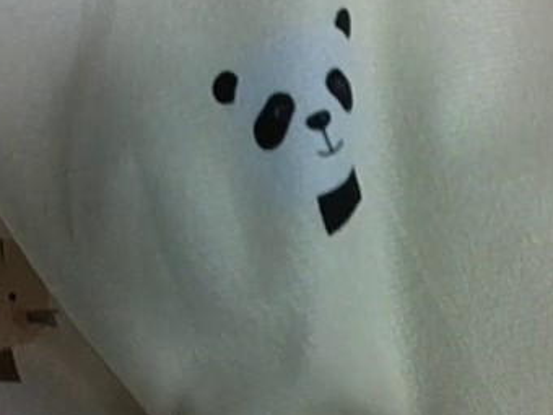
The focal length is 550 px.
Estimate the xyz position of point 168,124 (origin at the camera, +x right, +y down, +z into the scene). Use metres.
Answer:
(-0.017, -0.013, 0.086)

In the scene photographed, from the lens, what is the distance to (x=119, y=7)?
8.4 cm

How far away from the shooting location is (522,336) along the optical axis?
0.274 ft

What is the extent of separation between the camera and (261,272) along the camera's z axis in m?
0.09

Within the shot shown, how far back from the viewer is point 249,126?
0.275 ft

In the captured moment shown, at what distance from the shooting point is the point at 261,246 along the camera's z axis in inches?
3.37

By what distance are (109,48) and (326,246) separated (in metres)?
0.05

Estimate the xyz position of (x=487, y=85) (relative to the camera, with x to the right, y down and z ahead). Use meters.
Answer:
(0.034, -0.020, 0.084)

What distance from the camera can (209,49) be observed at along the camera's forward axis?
0.08 metres

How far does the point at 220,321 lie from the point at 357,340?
22 mm

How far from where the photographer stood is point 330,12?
82 mm

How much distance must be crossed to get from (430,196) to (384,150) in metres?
0.01

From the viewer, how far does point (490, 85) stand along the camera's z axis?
8.4cm

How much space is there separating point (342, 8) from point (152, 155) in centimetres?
3.8

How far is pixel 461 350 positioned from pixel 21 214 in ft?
0.27

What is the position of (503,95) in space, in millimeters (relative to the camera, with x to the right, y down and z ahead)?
(37, -18, 83)

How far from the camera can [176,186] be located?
0.09m
